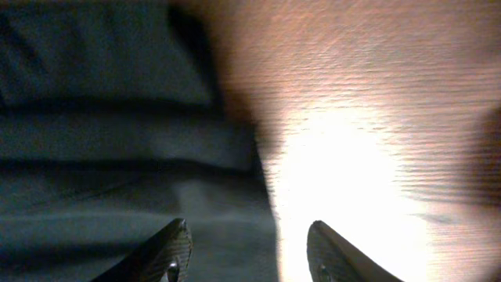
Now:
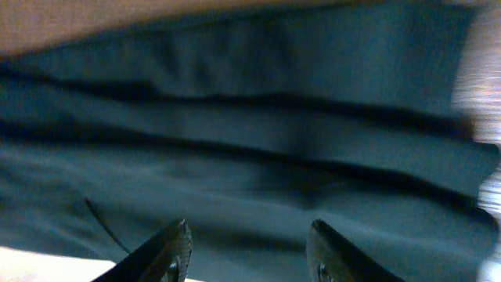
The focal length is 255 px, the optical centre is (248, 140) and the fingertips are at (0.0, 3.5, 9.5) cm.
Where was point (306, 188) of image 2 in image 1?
[118, 189]
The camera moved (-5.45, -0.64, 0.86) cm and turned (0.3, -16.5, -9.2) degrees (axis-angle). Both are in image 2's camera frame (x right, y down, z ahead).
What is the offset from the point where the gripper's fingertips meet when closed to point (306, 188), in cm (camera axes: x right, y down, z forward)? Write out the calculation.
Same point in image 1: (118, 189)
Lens distortion: small
Without the rotation = (118, 189) rotated by (-0.3, 16.5, 9.2) degrees = (195, 172)
Disparity in x = 195 - 306 = -111 px
Pixels from centre = 195 - 248 = -53 px
Depth = (focal length × move right - pixels from centre × move ahead) / disparity = (255 × (-5.45) - (-53) × 0.86) / (-111) = (-1389.75 - (-45.58)) / (-111) = -1344.17 / (-111) = 12.1 cm
Right of the camera = (x - centre x) × depth / focal length = (306 - 248) × 12.1 / 255 = 2.8 cm
Down from the camera = (y - centre y) × depth / focal length = (188 - 140) × 12.1 / 255 = 2.3 cm
From the fingertips = (right, down, depth) - fingertips = (2.8, 2.3, 12.1) - (0.0, 3.5, 9.5) = (2.8, -1.2, 2.6) cm
Would closing now pinch that exact spot? no
